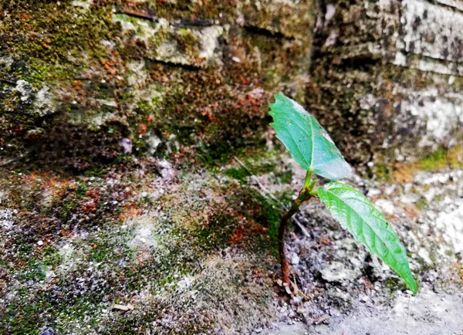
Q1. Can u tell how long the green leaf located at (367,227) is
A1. 6.1 cm

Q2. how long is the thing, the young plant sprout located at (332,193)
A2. 11.1 cm

